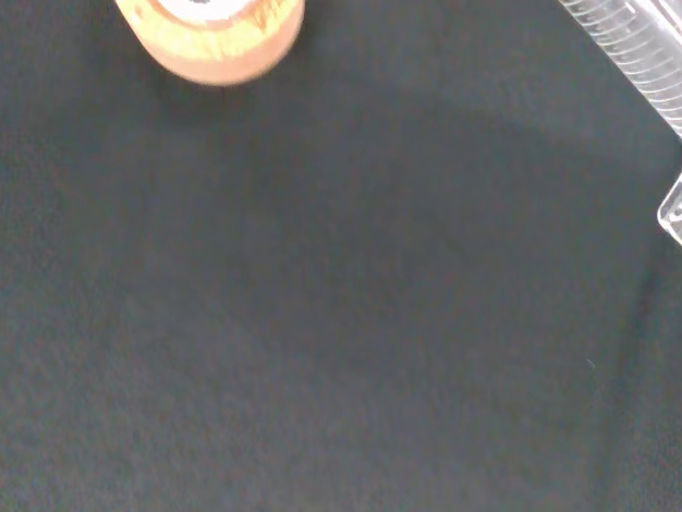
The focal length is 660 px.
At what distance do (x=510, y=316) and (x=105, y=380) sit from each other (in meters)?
0.181

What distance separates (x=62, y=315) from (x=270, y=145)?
11.7 cm

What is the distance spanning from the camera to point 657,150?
31.1cm

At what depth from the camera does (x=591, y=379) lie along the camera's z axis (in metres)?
0.301

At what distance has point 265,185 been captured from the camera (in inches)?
11.78

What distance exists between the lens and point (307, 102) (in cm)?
30.2

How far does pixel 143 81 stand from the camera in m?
0.299

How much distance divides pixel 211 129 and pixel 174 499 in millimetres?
162

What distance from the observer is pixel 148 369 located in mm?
291

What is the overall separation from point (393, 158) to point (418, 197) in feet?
0.070

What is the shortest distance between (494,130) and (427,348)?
10.5 centimetres

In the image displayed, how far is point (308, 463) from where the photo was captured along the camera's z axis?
29.1 centimetres

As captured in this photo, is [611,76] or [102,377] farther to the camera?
[611,76]

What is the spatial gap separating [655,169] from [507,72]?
8.2 centimetres

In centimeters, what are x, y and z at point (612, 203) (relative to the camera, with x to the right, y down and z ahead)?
(12.5, -2.4, 30.8)

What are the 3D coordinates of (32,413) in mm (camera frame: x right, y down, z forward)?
(-131, 67, 287)

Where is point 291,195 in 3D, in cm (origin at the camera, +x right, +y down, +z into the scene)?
(-2.2, -2.7, 30.0)

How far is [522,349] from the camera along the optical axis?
30.1cm

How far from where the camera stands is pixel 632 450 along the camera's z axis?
299mm
